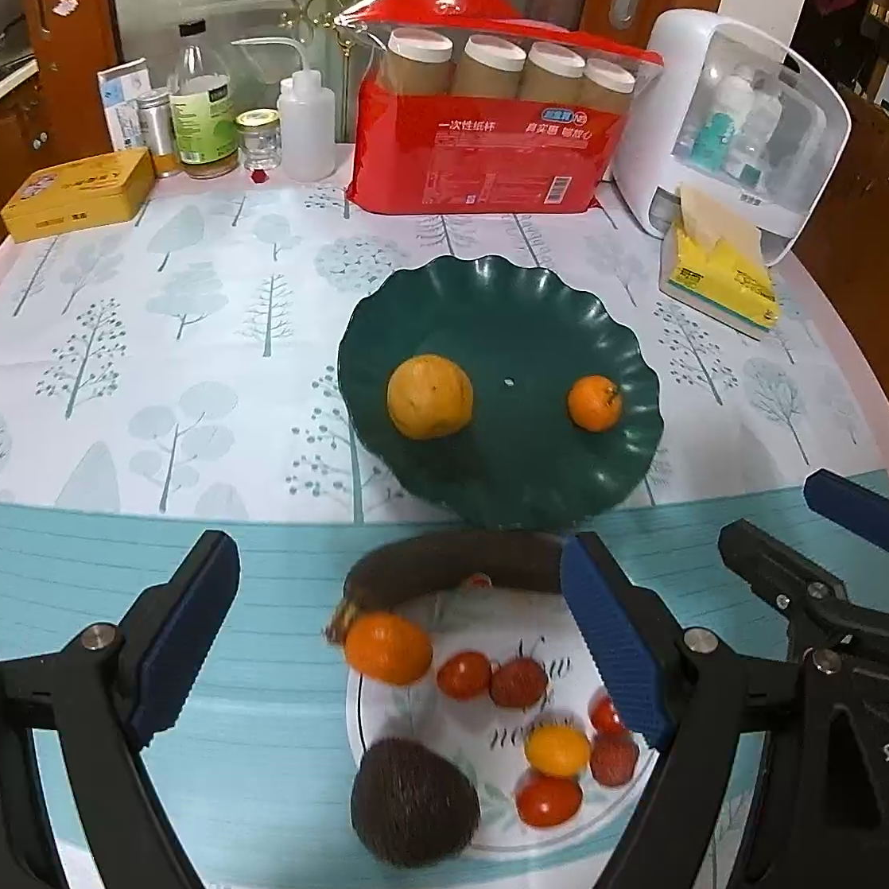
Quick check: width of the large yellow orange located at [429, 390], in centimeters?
about 5 cm

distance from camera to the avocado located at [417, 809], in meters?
about 0.16 m

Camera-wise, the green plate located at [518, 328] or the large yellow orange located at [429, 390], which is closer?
the large yellow orange

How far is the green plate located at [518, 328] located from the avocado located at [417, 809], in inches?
about 14 in

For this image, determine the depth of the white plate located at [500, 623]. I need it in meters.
about 0.26 m

